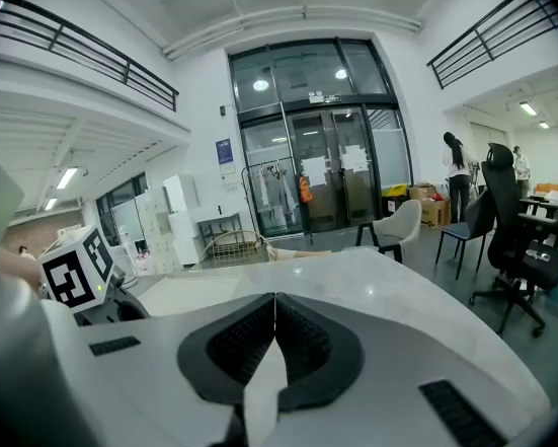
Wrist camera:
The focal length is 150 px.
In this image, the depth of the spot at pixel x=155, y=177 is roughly 277 centimetres.
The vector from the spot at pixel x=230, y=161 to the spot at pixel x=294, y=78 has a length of 223 centimetres.
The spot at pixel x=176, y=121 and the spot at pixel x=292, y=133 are 213 centimetres apart.
